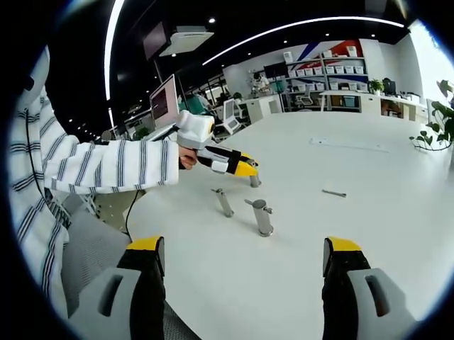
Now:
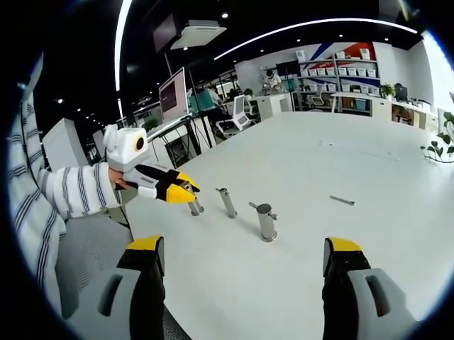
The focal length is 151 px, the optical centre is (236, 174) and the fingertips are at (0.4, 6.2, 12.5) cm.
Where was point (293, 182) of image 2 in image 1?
[285, 179]
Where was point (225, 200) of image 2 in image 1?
[221, 200]
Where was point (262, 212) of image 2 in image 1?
[258, 207]
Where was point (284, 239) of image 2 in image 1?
[281, 233]
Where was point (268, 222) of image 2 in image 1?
[264, 217]
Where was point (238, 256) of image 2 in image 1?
[237, 252]
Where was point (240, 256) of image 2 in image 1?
[238, 251]
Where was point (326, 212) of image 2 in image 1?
[318, 205]
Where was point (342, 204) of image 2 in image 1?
[334, 197]
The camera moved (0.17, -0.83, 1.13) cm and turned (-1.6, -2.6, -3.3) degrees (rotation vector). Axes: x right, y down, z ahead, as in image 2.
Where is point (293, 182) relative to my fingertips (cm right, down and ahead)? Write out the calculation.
Match in image 1: (285, 179)
Lens distortion: small
With the camera's turn undone = (285, 179) rotated by (1.6, 2.6, 3.3) degrees = (292, 178)
Shift in y = 178 − 182 = -4 px, too small to triangulate
Estimated depth ≈ 32.2 cm
Right of the camera ≈ 12.7 cm
Down from the camera ≈ 1.9 cm
From the fingertips = (right, down, depth) − fingertips = (12.7, 1.9, 32.2) − (0.4, 6.2, 12.5) = (12.3, -4.3, 19.7) cm
If I closed now, would that point be between the fingertips? no
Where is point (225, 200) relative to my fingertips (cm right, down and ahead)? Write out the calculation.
Match in image 1: (221, 200)
Lens distortion: small
With the camera's turn undone = (221, 200) rotated by (1.6, 2.6, 3.3) degrees = (227, 195)
Shift in y = 195 − 200 = -5 px, too small to triangulate
Estimated depth ≈ 25.7 cm
Right of the camera = (x − centre x) × depth ÷ focal length = (225 − 236) × 25.7 ÷ 151 = -1.9 cm
Down from the camera = (y − centre y) × depth ÷ focal length = (200 − 174) × 25.7 ÷ 151 = 4.4 cm
From the fingertips = (right, down, depth) − fingertips = (-1.9, 4.4, 25.7) − (0.4, 6.2, 12.5) = (-2.3, -1.8, 13.2) cm
If I closed now, would that point be between the fingertips? no
